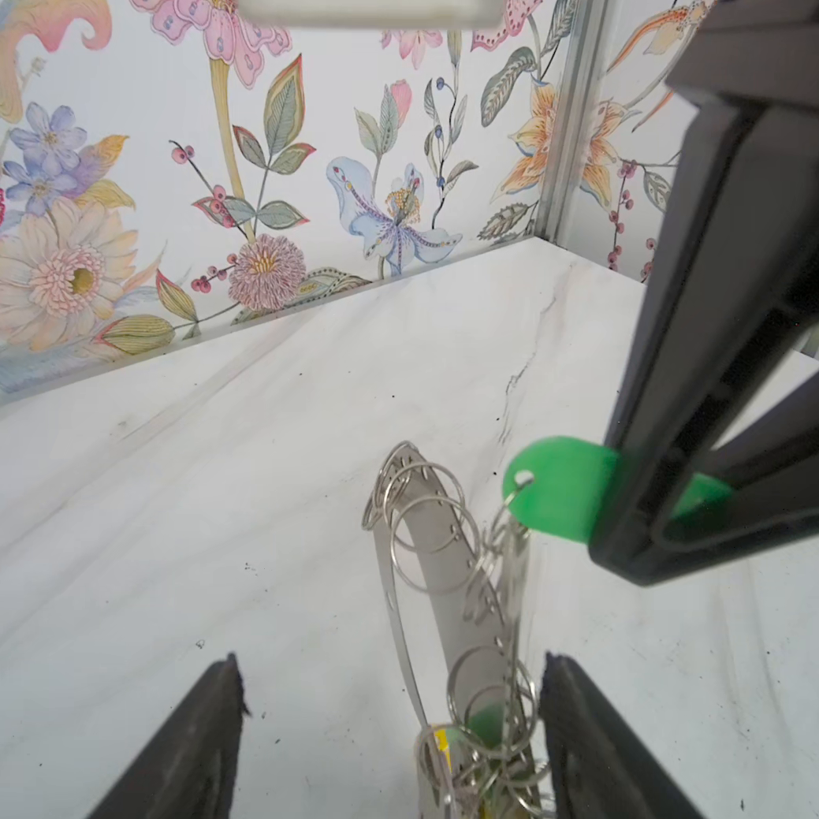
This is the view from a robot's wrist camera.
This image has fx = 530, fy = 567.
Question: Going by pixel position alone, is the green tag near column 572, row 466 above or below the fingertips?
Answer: Above.

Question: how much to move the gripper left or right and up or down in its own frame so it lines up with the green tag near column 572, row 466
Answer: 36 mm right / 28 mm up.

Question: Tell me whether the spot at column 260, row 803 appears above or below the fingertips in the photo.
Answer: Below.

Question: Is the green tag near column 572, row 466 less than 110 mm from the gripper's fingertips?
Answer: Yes.

